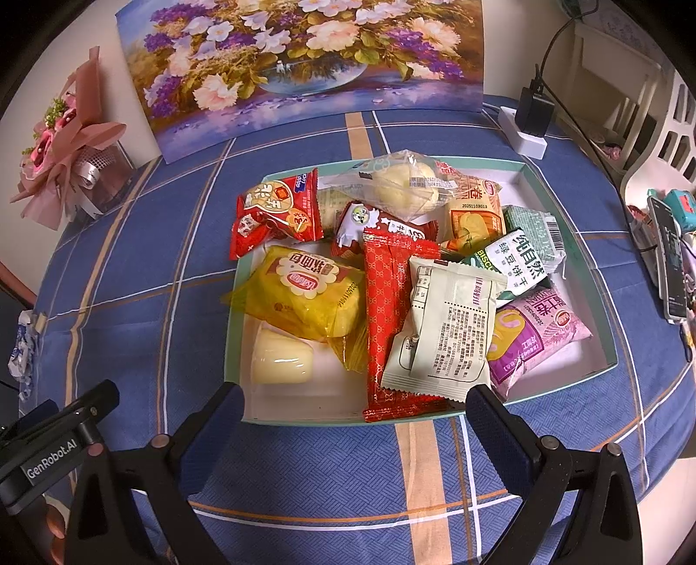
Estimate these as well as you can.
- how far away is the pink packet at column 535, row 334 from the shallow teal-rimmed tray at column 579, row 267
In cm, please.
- I'd say 11.0 centimeters.
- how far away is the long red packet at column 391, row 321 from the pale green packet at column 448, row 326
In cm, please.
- I'd say 3.4 centimeters.
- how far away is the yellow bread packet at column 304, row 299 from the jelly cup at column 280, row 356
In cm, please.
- I'd say 3.9 centimeters.
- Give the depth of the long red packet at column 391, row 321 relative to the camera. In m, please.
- Roughly 0.158 meters from the viewpoint.
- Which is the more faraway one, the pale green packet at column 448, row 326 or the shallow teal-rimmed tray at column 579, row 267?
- The shallow teal-rimmed tray, it's more distant.
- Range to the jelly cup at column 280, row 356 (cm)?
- About 16.3 centimeters from the camera.
